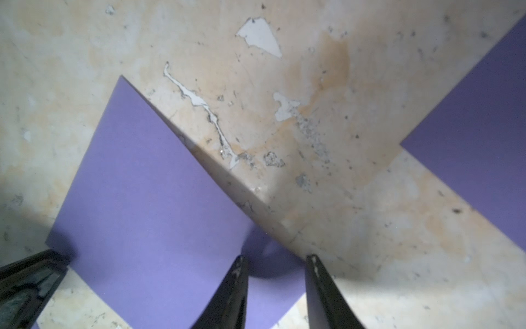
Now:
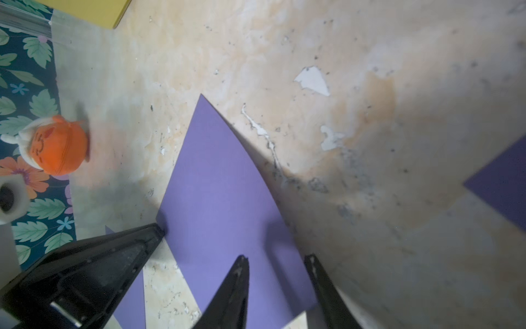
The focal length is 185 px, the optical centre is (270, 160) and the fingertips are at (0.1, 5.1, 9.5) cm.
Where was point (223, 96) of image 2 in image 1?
[129, 49]
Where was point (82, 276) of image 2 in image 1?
out of view
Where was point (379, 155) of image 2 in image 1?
[334, 123]
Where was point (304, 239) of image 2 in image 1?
[262, 216]
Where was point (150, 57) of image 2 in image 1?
out of view
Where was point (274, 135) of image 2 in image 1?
[215, 106]
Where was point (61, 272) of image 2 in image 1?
out of view
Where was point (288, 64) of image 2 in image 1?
[227, 11]
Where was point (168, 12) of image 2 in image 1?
out of view
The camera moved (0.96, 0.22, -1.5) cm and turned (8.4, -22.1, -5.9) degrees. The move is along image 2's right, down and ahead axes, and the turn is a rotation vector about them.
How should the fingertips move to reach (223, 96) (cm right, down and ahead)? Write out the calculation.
In image 1: (129, 49)
Lens distortion: small
Corrected for the turn = (129, 49) rotated by (-8.4, 22.1, 5.9) degrees = (233, 90)
Parallax in x = 233 − 223 = 10 px
Pixels from centre = 233 − 270 = -37 px
Depth = (focal length × move right − pixels from centre × move ahead) ÷ parallax = (185 × 0.96 − (-37) × (-1.5)) ÷ 10 = (177.6 − 55.5) ÷ 10 = 122.1 ÷ 10 = 12.2 cm
Right of the camera ≈ -3.2 cm
Down from the camera ≈ -4.0 cm
From the fingertips = (right, down, depth) − fingertips = (-3.2, -4.0, 12.2) − (0.1, 5.1, 9.5) = (-3.3, -9.1, 2.7) cm
Would the fingertips close on that exact spot? no
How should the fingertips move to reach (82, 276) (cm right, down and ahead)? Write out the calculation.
In image 1: out of view, so can't triangulate
Estimated depth ≈ 14.1 cm
Right of the camera ≈ -14.4 cm
Down from the camera ≈ 8.3 cm
From the fingertips = (right, down, depth) − fingertips = (-14.4, 8.3, 14.1) − (0.1, 5.1, 9.5) = (-14.5, 3.2, 4.6) cm
Would the fingertips close on that exact spot? no
